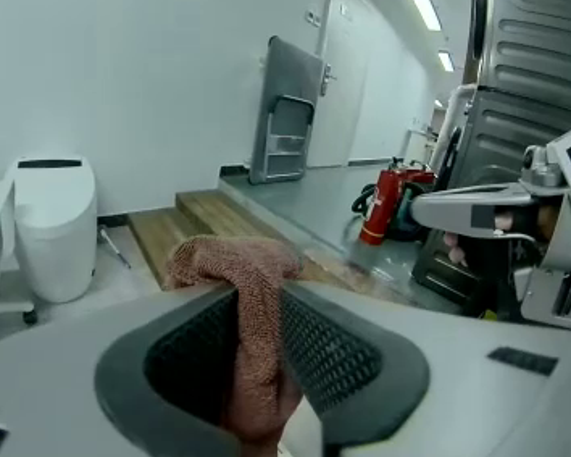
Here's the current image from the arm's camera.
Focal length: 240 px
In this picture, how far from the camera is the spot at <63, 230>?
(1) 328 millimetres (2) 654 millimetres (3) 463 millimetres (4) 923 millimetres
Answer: (2)
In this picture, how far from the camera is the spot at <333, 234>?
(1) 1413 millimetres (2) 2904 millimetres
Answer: (1)
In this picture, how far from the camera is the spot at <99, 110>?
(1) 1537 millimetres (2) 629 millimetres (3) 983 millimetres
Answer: (3)
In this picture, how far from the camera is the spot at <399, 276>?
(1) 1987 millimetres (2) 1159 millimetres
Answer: (2)
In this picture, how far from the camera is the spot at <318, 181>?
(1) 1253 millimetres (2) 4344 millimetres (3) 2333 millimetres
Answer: (3)
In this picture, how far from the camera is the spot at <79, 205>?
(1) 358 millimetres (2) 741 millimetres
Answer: (2)
